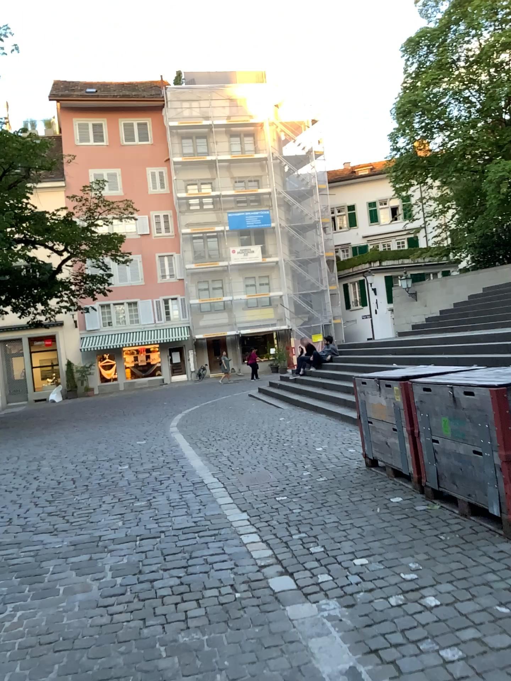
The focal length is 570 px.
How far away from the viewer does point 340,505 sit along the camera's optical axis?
4.50 meters

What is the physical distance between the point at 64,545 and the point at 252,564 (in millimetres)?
1532

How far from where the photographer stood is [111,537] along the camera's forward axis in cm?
424

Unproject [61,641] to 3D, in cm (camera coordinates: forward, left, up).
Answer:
(279, 95, -151)

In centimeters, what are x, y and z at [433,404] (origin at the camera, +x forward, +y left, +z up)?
(427, -135, -54)

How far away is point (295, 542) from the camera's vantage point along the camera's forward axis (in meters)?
3.82

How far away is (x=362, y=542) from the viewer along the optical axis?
12.1ft

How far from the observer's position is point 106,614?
9.96ft

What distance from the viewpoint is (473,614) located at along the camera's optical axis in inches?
105

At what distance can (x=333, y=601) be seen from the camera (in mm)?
2955

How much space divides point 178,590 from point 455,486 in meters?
2.09

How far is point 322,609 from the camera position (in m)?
2.89

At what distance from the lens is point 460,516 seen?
3.92m

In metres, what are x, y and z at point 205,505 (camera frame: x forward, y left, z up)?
(4.83, 0.42, -1.46)
